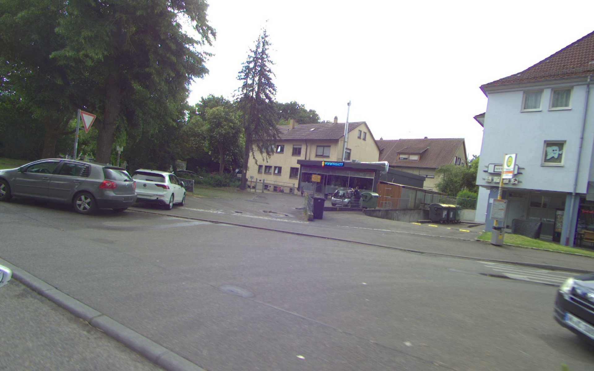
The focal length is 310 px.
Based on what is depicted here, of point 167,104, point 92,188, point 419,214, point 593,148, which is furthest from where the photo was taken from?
point 419,214

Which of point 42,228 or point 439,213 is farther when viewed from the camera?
point 439,213

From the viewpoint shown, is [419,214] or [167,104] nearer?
[167,104]

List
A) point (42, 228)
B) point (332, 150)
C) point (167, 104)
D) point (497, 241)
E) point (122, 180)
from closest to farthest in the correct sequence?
point (42, 228) < point (122, 180) < point (497, 241) < point (167, 104) < point (332, 150)

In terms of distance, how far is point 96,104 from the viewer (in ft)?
50.3

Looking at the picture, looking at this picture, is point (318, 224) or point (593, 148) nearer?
point (318, 224)

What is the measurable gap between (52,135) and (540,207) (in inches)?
1641

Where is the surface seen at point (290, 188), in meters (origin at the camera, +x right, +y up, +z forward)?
(-1.07, 0.69, 38.66)

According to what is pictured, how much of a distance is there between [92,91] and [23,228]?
40.1 ft

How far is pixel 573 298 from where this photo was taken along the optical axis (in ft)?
12.7

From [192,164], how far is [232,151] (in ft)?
79.1

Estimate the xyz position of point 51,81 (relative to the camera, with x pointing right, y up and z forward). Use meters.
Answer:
(-12.64, 5.53, 15.62)

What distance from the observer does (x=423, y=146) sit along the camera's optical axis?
53369 millimetres

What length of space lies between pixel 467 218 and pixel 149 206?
26.3 meters

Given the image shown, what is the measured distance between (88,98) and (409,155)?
4687 cm

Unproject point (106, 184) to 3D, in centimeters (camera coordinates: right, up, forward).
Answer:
(-556, 26, 886)

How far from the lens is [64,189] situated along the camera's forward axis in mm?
8740

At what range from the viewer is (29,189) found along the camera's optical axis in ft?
28.9

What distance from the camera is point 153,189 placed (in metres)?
11.3

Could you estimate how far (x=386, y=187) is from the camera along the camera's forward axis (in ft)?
94.6

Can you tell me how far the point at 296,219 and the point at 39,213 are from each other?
9.17 meters

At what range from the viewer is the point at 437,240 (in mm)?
12153

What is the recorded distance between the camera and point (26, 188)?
28.8 ft
